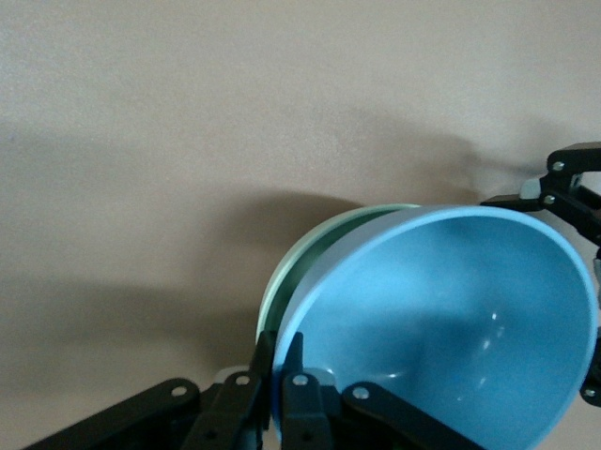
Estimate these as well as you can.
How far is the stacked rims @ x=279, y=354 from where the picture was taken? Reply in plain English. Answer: Looks like 12.9 cm.
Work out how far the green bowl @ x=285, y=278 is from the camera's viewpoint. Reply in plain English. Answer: 18.1 cm or so.
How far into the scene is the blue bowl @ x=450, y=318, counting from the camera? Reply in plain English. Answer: It's about 19.1 cm away.
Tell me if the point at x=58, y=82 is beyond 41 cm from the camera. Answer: No
